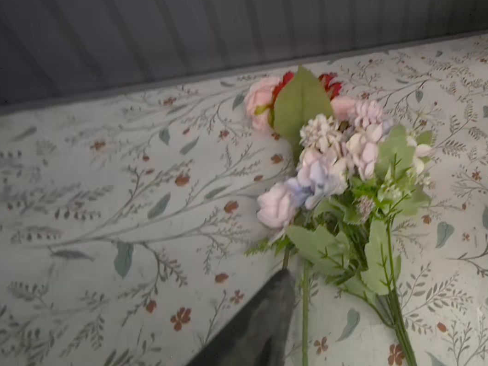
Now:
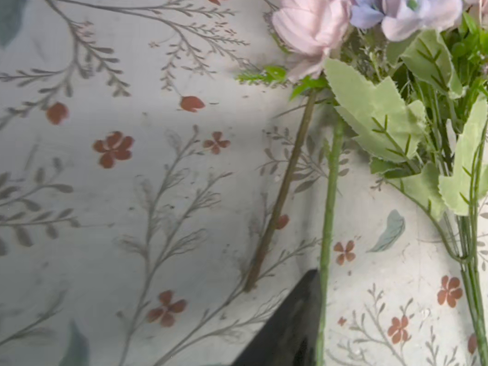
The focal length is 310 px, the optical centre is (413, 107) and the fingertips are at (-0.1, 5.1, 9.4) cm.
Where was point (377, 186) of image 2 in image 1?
[338, 295]
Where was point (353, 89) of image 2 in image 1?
[303, 238]
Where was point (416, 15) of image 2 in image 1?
[323, 191]
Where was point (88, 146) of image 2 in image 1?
[167, 320]
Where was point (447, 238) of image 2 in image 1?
[383, 315]
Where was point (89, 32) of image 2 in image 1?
[164, 254]
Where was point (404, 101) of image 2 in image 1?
[333, 234]
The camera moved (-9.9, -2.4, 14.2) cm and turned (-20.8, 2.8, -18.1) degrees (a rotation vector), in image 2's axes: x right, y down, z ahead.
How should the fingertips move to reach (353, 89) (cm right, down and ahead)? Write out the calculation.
Same point in image 1: (303, 238)
Lens distortion: small
With the camera's turn undone = (303, 238) rotated by (20.8, -2.8, 18.1) degrees = (276, 81)
Parallax in x = 276 - 353 = -77 px
Pixels from centre = 276 - 413 = -137 px
Depth = (focal length · move right - pixels from centre · move ahead) / parallax = (310 · (-9.9) - (-137) · 14.2) / (-77) = (-3069 - (-1945.4)) / (-77) = -1123.6 / (-77) = 14.6 cm
Right of the camera = (x - centre x) · depth / focal length = (353 - 413) · 14.6 / 310 = -2.8 cm
Down from the camera = (y - centre y) · depth / focal length = (89 - 107) · 14.6 / 310 = -0.8 cm
From the fingertips = (right, down, depth) - fingertips = (-2.8, -0.8, 14.6) - (-0.1, 5.1, 9.4) = (-2.7, -5.9, 5.2) cm
Is that point where the fingertips would close? no
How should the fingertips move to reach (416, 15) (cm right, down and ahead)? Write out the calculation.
Same point in image 1: (323, 191)
Lens distortion: small
With the camera's turn undone = (323, 191) rotated by (20.8, -2.8, 18.1) degrees = (304, 44)
Parallax in x = 304 - 416 = -112 px
Pixels from centre = 304 - 413 = -109 px
Depth = (focal length · move right - pixels from centre · move ahead) / parallax = (310 · (-9.9) - (-109) · 14.2) / (-112) = (-3069 - (-1547.8)) / (-112) = -1521.2 / (-112) = 13.6 cm
Right of the camera ≈ 0.2 cm
Down from the camera ≈ -3.8 cm
From the fingertips = (right, down, depth) - fingertips = (0.2, -3.8, 13.6) - (-0.1, 5.1, 9.4) = (0.3, -8.9, 4.2) cm
Is that point where the fingertips would close? no
